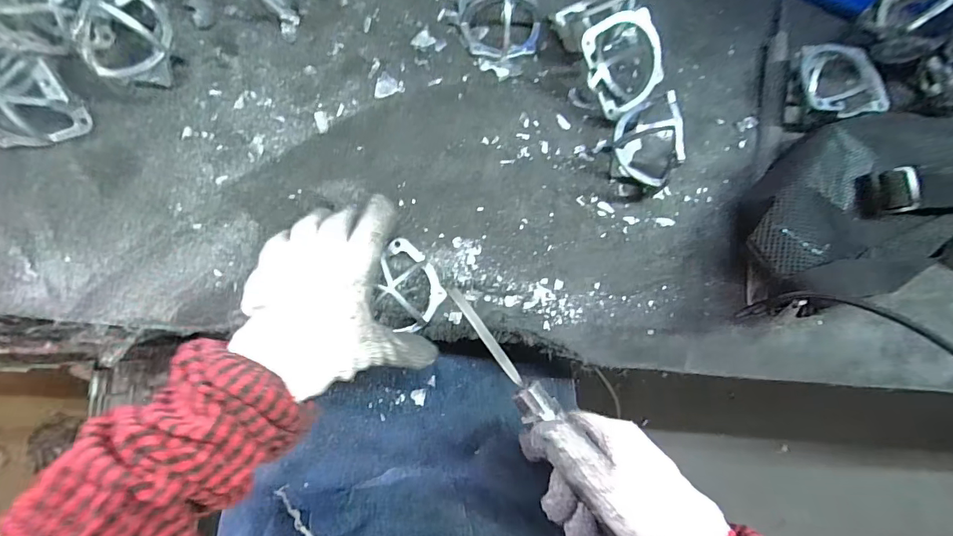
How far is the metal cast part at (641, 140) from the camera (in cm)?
41.4
